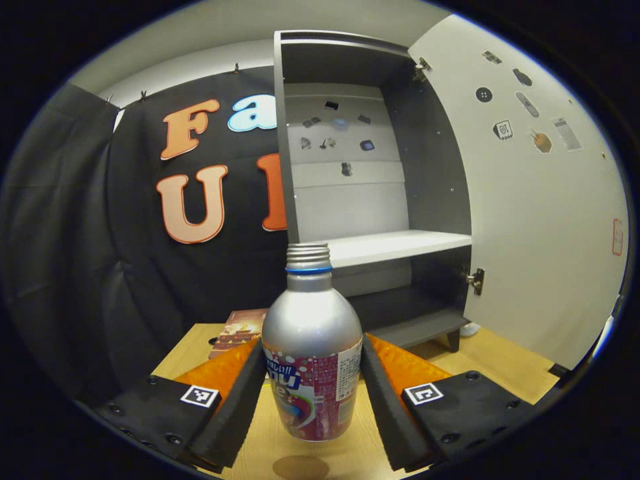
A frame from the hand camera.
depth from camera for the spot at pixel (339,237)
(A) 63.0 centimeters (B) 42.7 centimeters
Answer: A
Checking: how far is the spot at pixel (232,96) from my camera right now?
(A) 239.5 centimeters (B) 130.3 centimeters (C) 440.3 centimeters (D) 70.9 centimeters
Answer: D
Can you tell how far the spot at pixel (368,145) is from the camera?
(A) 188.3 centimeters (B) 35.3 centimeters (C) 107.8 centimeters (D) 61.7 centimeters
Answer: D
